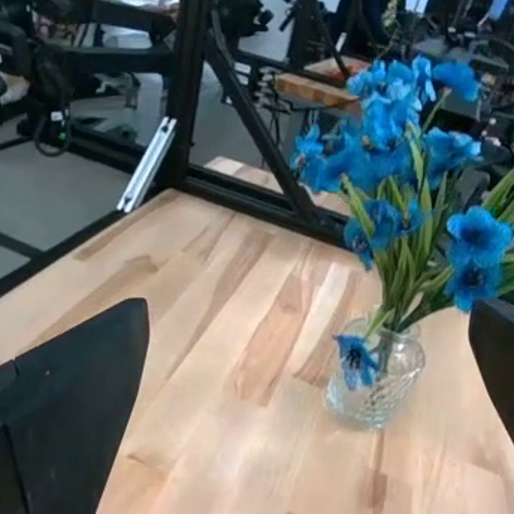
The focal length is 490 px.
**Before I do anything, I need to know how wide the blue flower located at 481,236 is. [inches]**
~1.2 inches

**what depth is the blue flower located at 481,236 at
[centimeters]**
~26.4 centimeters

